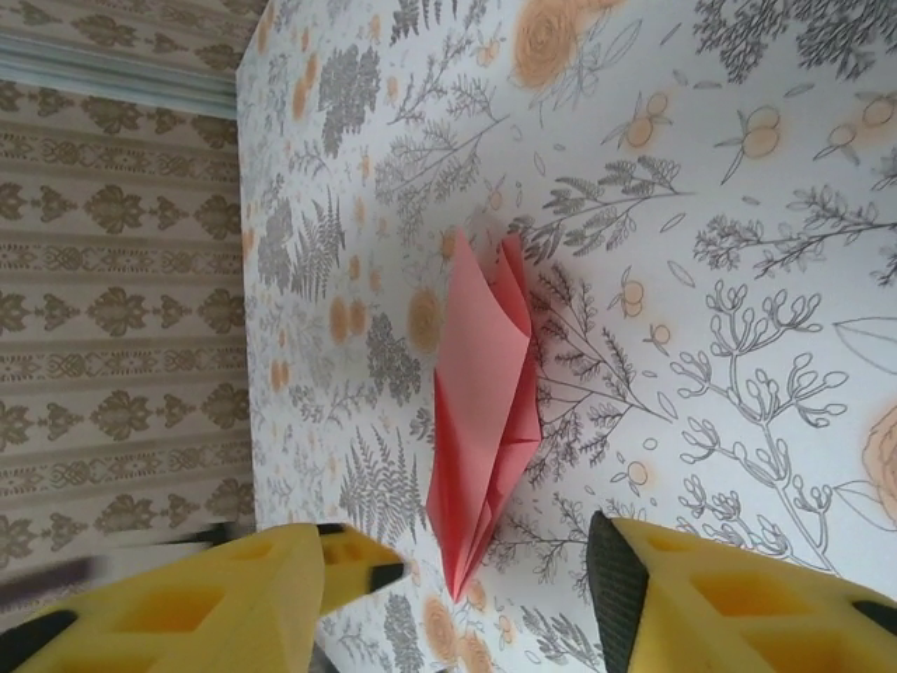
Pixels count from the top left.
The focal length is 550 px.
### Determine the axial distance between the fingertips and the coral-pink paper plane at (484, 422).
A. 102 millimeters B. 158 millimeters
B

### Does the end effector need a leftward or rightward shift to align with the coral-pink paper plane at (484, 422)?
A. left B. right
B

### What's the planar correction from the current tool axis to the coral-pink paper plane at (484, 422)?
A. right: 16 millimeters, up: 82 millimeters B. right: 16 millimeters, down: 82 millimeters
B

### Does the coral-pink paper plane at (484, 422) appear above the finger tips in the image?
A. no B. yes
B

